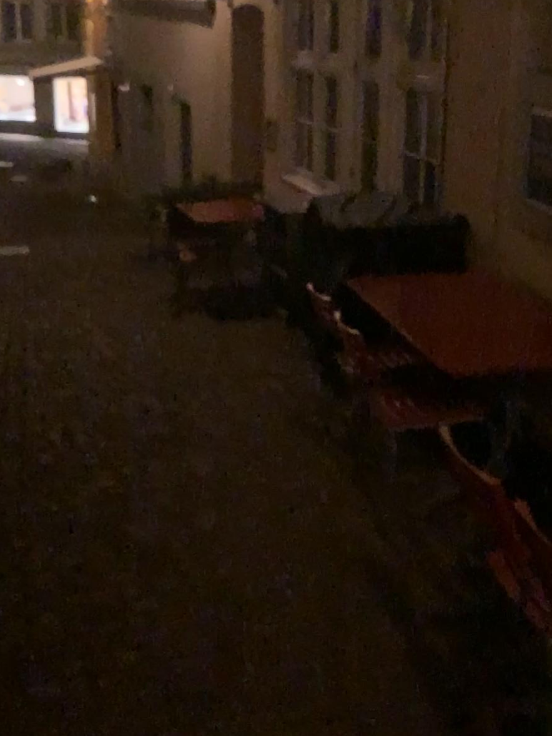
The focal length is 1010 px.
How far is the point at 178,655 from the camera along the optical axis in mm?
2991

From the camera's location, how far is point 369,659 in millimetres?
2896

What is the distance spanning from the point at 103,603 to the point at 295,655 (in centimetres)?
71

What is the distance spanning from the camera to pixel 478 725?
2576mm

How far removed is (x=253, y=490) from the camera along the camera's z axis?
4.16 meters

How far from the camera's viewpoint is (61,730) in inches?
105

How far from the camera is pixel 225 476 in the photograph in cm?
433

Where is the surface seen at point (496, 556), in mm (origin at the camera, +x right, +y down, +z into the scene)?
(509, 433, 2329)

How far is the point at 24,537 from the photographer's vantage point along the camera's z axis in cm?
383

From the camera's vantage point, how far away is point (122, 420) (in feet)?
16.7

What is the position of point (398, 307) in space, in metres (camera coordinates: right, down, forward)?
(0.53, -0.26, 4.32)

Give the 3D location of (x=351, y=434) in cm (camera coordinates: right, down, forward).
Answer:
(35, 30, 465)

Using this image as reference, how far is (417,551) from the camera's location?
3.55m
